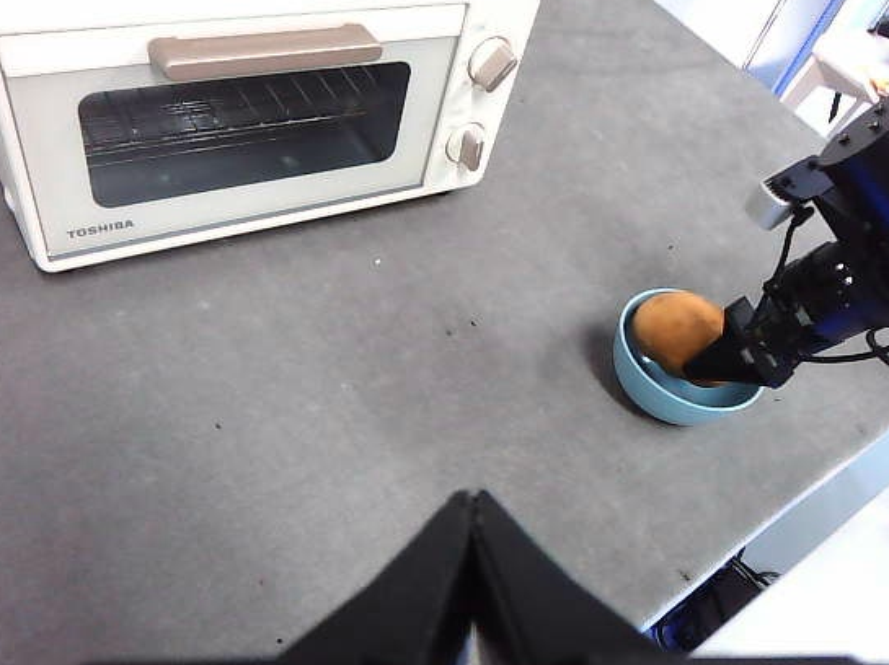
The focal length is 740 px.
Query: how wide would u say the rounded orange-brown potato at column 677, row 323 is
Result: ~56 mm
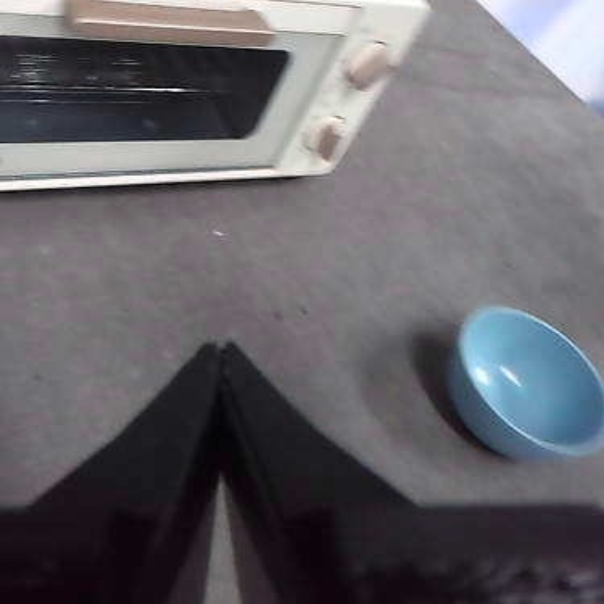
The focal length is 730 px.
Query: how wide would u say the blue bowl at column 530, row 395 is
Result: ~120 mm
